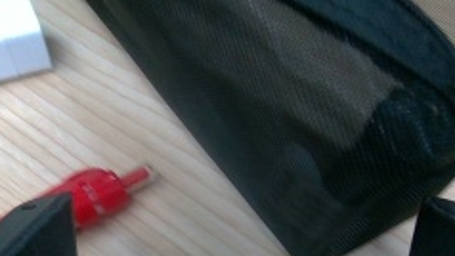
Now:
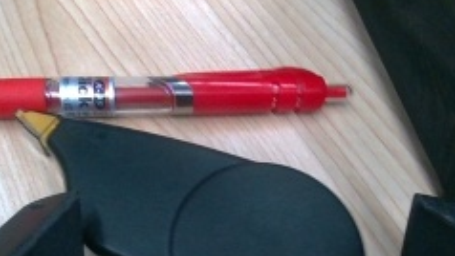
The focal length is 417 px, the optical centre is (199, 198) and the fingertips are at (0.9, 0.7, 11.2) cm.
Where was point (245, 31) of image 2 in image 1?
[35, 140]
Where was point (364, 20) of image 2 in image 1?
[152, 82]
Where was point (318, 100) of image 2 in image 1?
[122, 196]
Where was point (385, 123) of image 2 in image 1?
[213, 189]
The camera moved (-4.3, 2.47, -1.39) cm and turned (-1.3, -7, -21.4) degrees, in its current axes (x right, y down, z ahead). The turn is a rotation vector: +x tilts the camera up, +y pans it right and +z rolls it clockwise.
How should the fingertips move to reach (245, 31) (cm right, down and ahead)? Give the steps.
Same point in image 1: (35, 140)
Lens distortion: small
Corrected for the turn = (35, 140) rotated by (1.3, 7, 21.4) degrees = (122, 88)
Disparity in x = 122 - 245 = -123 px
Pixels from centre = 122 - 199 = -77 px
Depth = (focal length * move right - pixels from centre * move ahead) / disparity = (417 * (-4.3) - (-77) * (-1.39)) / (-123) = (-1793.1 - 107.03) / (-123) = -1900.13 / (-123) = 15.4 cm
Right of the camera = (x - centre x) * depth / focal length = (245 - 199) * 15.4 / 417 = 1.7 cm
Down from the camera = (y - centre y) * depth / focal length = (31 - 198) * 15.4 / 417 = -6.2 cm
From the fingertips = (right, down, depth) - fingertips = (1.7, -6.2, 15.4) - (0.9, 0.7, 11.2) = (0.8, -6.9, 4.2) cm
Is that point where the fingertips would close? no
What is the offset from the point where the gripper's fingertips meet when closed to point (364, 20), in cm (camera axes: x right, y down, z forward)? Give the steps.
Same point in image 1: (152, 82)
Lens distortion: small
Corrected for the turn = (152, 82) rotated by (1.3, 7, 21.4) degrees = (249, 72)
Disparity in x = 249 - 364 = -115 px
Pixels from centre = 249 - 199 = 50 px
Depth = (focal length * move right - pixels from centre * move ahead) / disparity = (417 * (-4.3) - 50 * (-1.39)) / (-115) = (-1793.1 - (-69.5)) / (-115) = -1723.6 / (-115) = 15.0 cm
Right of the camera = (x - centre x) * depth / focal length = (364 - 199) * 15.0 / 417 = 5.9 cm
Down from the camera = (y - centre y) * depth / focal length = (20 - 198) * 15.0 / 417 = -6.4 cm
From the fingertips = (right, down, depth) - fingertips = (5.9, -6.4, 15.0) - (0.9, 0.7, 11.2) = (5.0, -7.1, 3.8) cm
Is that point where the fingertips would close? no
